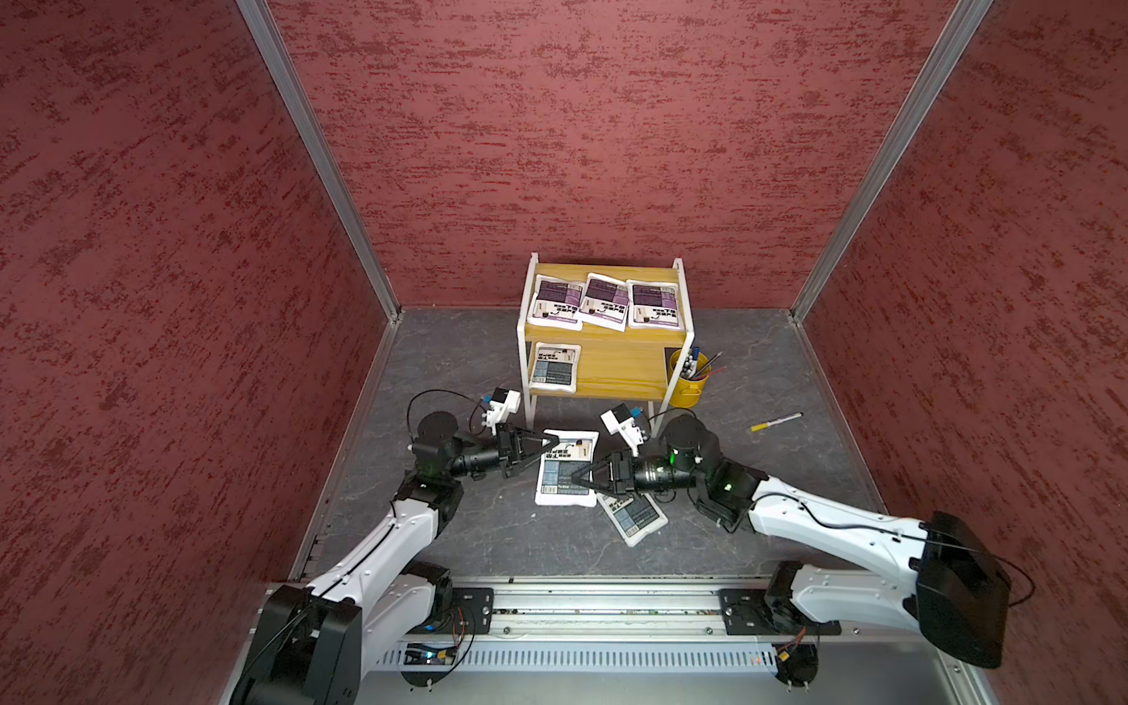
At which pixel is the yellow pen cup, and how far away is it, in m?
(694, 367), 0.987 m
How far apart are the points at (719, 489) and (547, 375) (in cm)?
40.8
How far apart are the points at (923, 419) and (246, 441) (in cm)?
123.9
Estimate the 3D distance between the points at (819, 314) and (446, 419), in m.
1.054
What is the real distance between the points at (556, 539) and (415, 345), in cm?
64.3
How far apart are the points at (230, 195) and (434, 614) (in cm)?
73.8
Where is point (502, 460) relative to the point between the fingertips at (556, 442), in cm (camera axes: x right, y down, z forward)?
-8.0, 1.2, -7.3
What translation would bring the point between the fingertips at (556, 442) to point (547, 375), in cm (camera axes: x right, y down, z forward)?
-2.6, -10.6, 14.9
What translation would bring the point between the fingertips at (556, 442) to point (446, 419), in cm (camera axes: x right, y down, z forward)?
-16.1, -5.5, -9.0
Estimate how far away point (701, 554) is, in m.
0.826
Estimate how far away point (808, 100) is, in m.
0.831
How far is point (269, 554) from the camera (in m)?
0.780
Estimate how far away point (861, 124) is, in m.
0.870
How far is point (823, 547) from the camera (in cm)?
50.9
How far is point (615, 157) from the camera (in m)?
0.915
